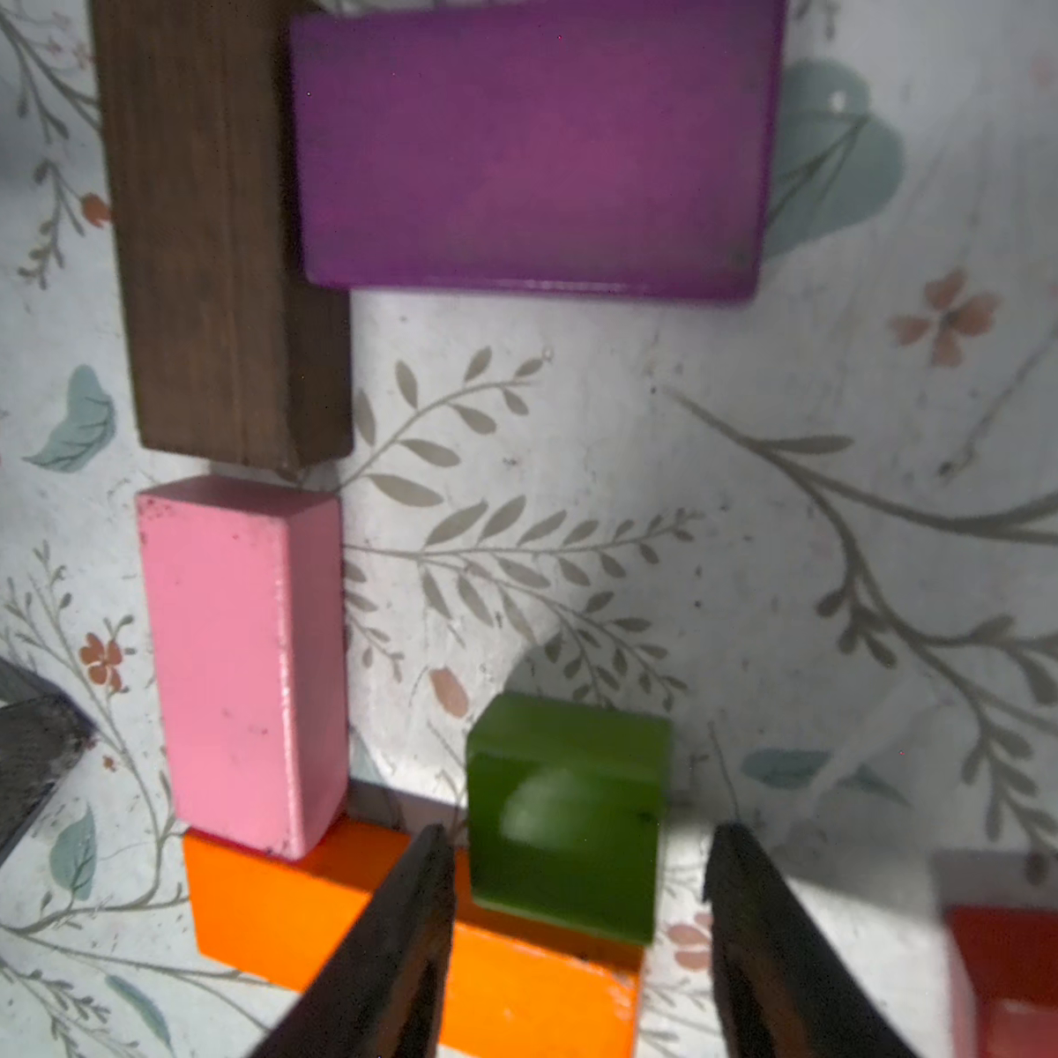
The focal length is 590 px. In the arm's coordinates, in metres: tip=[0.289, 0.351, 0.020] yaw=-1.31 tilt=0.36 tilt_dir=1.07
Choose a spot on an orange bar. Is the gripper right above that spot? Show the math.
Orange bar: at (541, 986)
Spot straight below the gripper: (592, 857)
Gap right in the image ≈ -0.007 m
Gap up in the image ≈ -0.022 m
Image right, in the arm's axes = (cos(yaw), sin(yaw)) = (cos(-1.31), sin(-1.31)) = (0.258, -0.966)
Image up, in the arm's axes = (-sin(yaw), cos(yaw)) = (0.966, 0.258)
Move = gap right * image right + gap up * image up = -0.007 * (0.258, -0.966) + (-0.022) * (0.966, 0.258) = (-0.023, 0.001) m
Target = tip + move = (0.289, 0.351) + (-0.023, 0.001) = (0.266, 0.352) m
Distance to move = sqrt((-0.023)^2 + 0.001^2) = 0.023 m
Lined up (within 0.02 m)? 0.023 >= 0.02, so no
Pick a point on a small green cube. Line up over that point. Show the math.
Small green cube: at (565, 765)
Spot straight below the gripper: (592, 857)
Gap right in the image ≈ -0.002 m
Gap up in the image ≈ 0.019 m
Image right, in the arm's axes = (cos(yaw), sin(yaw)) = (cos(-1.31), sin(-1.31)) = (0.258, -0.966)
Image up, in the arm's axes = (-sin(yaw), cos(yaw)) = (0.966, 0.258)
Move = gap right * image right + gap up * image up = -0.002 * (0.258, -0.966) + 0.019 * (0.966, 0.258) = (0.018, 0.007) m
Target = tip + move = (0.289, 0.351) + (0.018, 0.007) = (0.307, 0.358) m
Distance to move = sqrt(0.018^2 + 0.007^2) = 0.019 m
Lined up to begin with (within 0.02 m)? 0.019 < 0.02, so yes
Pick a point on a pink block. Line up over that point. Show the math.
Pink block: at (236, 541)
Spot straight below the gripper: (592, 857)
Gap right in the image ≈ -0.056 m
Gap up in the image ≈ 0.047 m
Image right, in the arm's axes = (cos(yaw), sin(yaw)) = (cos(-1.31), sin(-1.31)) = (0.258, -0.966)
Image up, in the arm's axes = (-sin(yaw), cos(yaw)) = (0.966, 0.258)
Move = gap right * image right + gap up * image up = -0.056 * (0.258, -0.966) + 0.047 * (0.966, 0.258) = (0.031, 0.066) m
Target = tip + move = (0.289, 0.351) + (0.031, 0.066) = (0.320, 0.417) m
Distance to move = sqrt(0.031^2 + 0.066^2) = 0.073 m
Lined up to begin with (within 0.02 m)? 0.073 >= 0.02, so no
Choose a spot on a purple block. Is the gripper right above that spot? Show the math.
Purple block: at (541, 145)
Spot straight below the gripper: (592, 857)
Gap right in the image ≈ -0.004 m
Gap up in the image ≈ 0.094 m
Image right, in the arm's axes = (cos(yaw), sin(yaw)) = (cos(-1.31), sin(-1.31)) = (0.258, -0.966)
Image up, in the arm's axes = (-sin(yaw), cos(yaw)) = (0.966, 0.258)
Move = gap right * image right + gap up * image up = -0.004 * (0.258, -0.966) + 0.094 * (0.966, 0.258) = (0.090, 0.028) m
Target = tip + move = (0.289, 0.351) + (0.090, 0.028) = (0.379, 0.379) m
Distance to move = sqrt(0.090^2 + 0.028^2) = 0.094 m
Lined up (within 0.02 m)? 0.094 >= 0.02, so no
